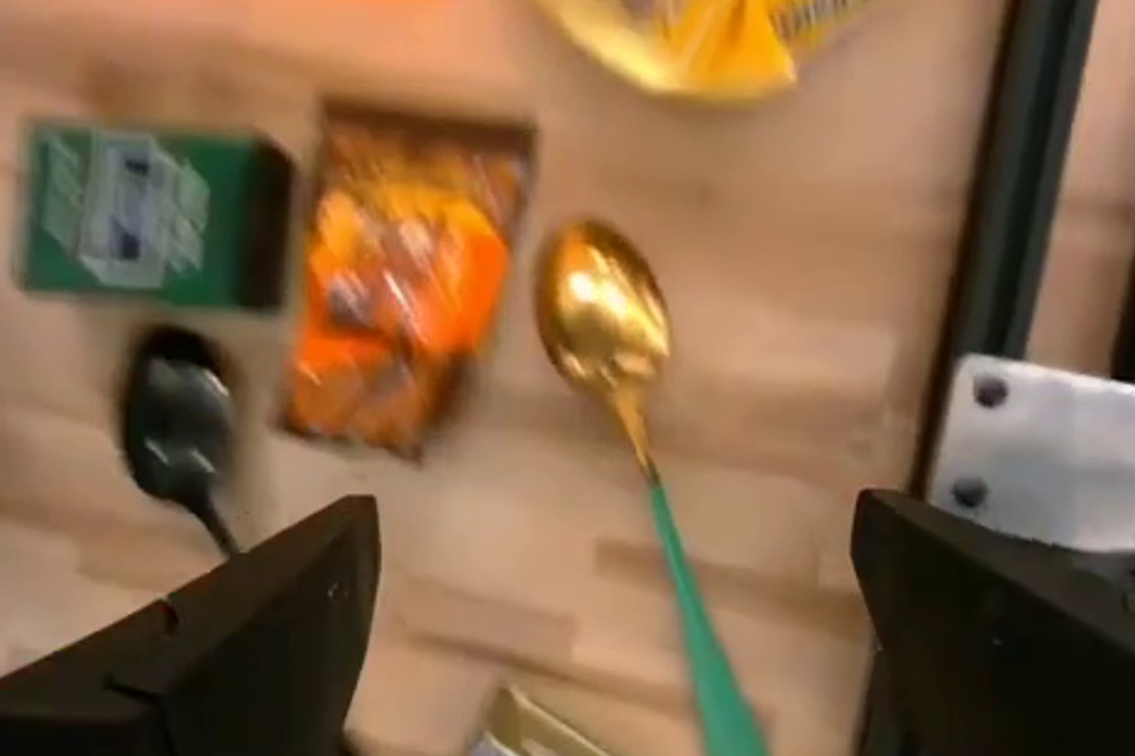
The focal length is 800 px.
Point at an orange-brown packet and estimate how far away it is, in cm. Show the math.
Position in the image: (392, 275)
Endpoints: (305, 268), (501, 297)
Size in the image = √((501 - 305)² + (297 - 268)²) = 198 px
Real size ≈ 6.5 cm
Distance = focal length · real size / size in the image = 800 · 6.5 / 198 = 26.3 cm
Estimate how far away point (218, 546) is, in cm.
28.5
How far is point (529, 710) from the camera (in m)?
0.273
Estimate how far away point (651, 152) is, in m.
0.273
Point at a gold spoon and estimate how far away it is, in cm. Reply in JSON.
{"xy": [612, 333], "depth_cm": 25.8}
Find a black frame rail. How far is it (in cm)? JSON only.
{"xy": [1028, 165], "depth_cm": 24.2}
